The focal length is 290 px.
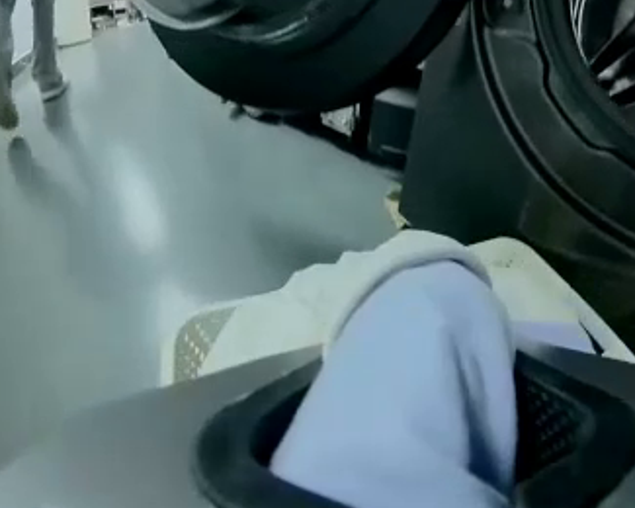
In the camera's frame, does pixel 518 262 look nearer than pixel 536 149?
No

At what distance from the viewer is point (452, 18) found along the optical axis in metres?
0.210

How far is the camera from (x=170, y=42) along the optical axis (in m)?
0.354

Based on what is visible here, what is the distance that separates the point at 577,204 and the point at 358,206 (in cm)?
40.5

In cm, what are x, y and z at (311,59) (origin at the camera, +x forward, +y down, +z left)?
(28.9, -21.2, 1.8)

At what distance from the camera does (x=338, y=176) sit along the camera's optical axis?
0.654 metres

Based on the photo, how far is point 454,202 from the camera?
0.366 m

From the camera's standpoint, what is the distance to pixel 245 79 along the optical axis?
34.4 cm

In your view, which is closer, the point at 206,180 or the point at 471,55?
the point at 471,55

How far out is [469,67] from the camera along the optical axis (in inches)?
9.76

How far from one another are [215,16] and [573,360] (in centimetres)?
34.5

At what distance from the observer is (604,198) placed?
193 mm

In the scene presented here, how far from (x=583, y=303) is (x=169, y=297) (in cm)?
52.0

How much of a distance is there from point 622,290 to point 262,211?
570mm

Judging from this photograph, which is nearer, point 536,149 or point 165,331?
point 536,149

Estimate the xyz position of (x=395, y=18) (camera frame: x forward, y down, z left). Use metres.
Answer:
(0.218, -0.224, -0.062)

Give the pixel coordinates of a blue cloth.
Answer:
[419, 424]

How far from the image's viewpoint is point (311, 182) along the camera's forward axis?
638 mm
